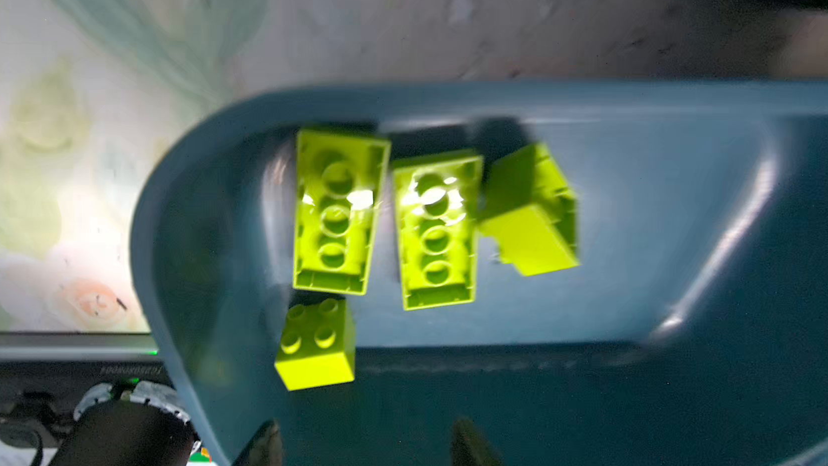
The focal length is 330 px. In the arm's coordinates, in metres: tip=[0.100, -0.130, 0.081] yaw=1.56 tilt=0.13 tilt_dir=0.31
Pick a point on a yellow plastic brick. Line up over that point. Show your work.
Yellow plastic brick: pixel (318, 340)
Going straight down, the gripper lands at: (356, 286)
Error right in the image ≈ -0.017 m
Error up in the image ≈ -0.018 m
Image right, in the arm's axes = (cos(yaw), sin(yaw)) = (cos(1.56), sin(1.56)) = (0.011, 1.000)
Image up, in the arm's axes = (-sin(yaw), cos(yaw)) = (-1.000, 0.011)
Move = error right × image right + error up × image up = -0.017 × (0.011, 1.000) + (-0.018) × (-1.000, 0.011) = (0.018, -0.017) m
New position = tip + move = (0.100, -0.130) + (0.018, -0.017) = (0.118, -0.147) m
Distance to move = √(0.018² + (-0.017)²) = 0.025 m
Already lined up (within 0.02 m)? 0.025 ≥ 0.02, so no
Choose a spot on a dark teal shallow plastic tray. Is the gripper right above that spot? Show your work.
Dark teal shallow plastic tray: pixel (661, 367)
Going straight down, the gripper lands at: (356, 286)
Error right in the image ≈ 0.163 m
Error up in the image ≈ -0.056 m
Image right, in the arm's axes = (cos(yaw), sin(yaw)) = (cos(1.56), sin(1.56)) = (0.011, 1.000)
Image up, in the arm's axes = (-sin(yaw), cos(yaw)) = (-1.000, 0.011)
Move = error right × image right + error up × image up = 0.163 × (0.011, 1.000) + (-0.056) × (-1.000, 0.011) = (0.058, 0.162) m
New position = tip + move = (0.100, -0.130) + (0.058, 0.162) = (0.158, 0.032) m
Distance to move = √(0.058² + 0.162²) = 0.172 m
Lined up (within 0.02 m)? 0.172 ≥ 0.02, so no
